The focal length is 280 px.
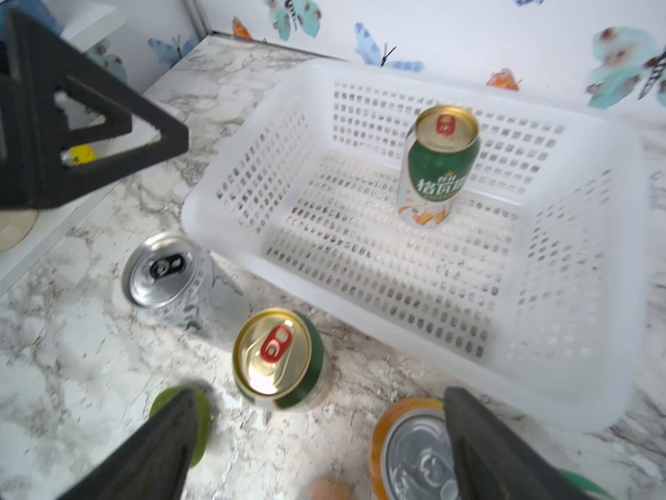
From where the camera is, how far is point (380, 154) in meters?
0.377

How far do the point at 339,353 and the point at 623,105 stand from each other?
482mm

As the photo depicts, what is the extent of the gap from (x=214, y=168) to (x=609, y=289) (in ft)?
1.054

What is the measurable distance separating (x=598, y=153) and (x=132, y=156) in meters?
0.365

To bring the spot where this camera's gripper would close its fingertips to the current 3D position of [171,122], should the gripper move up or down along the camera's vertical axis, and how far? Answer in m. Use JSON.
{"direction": "up", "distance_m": 0.112}

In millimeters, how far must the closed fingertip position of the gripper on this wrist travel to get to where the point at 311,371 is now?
87

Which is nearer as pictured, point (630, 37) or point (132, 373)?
point (132, 373)

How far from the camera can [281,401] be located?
170mm

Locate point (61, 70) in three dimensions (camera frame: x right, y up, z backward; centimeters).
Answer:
(-10.2, 6.3, -9.7)

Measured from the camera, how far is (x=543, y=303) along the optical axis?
25.2 cm

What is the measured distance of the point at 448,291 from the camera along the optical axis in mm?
302

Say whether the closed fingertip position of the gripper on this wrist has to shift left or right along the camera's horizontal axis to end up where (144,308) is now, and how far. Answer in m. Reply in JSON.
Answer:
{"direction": "left", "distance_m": 0.113}

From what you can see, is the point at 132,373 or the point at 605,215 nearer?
the point at 605,215

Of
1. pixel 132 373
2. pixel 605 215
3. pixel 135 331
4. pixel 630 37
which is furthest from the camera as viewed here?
pixel 630 37

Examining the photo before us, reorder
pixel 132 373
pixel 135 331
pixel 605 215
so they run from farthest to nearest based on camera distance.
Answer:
pixel 135 331, pixel 132 373, pixel 605 215

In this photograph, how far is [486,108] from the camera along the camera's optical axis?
29.9cm

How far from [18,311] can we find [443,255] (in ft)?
1.730

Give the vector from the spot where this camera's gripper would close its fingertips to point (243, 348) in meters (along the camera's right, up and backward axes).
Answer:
(-0.054, -0.011, -0.088)

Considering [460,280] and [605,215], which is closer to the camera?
[605,215]

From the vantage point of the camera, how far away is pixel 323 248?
332 mm

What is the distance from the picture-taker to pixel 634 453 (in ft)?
0.788

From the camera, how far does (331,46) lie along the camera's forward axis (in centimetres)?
52.9

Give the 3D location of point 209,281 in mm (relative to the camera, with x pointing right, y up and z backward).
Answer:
(-86, -20, -189)

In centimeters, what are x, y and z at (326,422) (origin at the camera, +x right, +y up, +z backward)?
(-0.7, -14.9, -26.0)

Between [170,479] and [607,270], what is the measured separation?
0.274 metres

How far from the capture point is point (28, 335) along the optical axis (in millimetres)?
313
